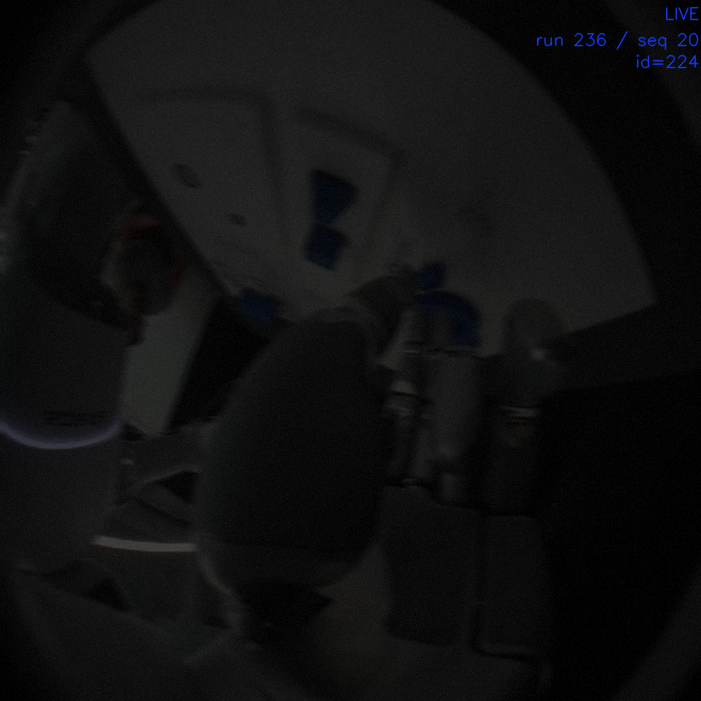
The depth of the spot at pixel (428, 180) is nine centimetres.
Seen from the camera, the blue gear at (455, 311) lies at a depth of fifteen centimetres.
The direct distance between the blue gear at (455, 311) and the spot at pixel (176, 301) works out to one hundred eighty-six centimetres.
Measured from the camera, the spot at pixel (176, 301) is one hundred thirty-four centimetres away.
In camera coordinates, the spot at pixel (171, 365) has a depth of one hundred twenty-seven centimetres.
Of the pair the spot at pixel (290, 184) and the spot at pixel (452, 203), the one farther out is the spot at pixel (290, 184).
